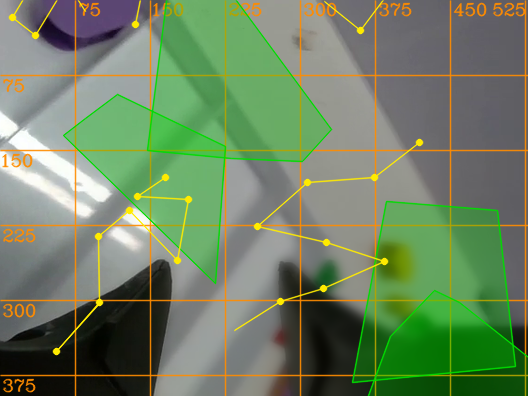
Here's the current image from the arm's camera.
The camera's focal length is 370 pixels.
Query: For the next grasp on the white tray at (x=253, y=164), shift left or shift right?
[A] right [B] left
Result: A
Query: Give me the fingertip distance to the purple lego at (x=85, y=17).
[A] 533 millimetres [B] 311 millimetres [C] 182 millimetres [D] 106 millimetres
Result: C
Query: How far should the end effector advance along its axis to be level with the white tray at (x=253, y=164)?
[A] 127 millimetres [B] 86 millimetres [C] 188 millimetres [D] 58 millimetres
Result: C
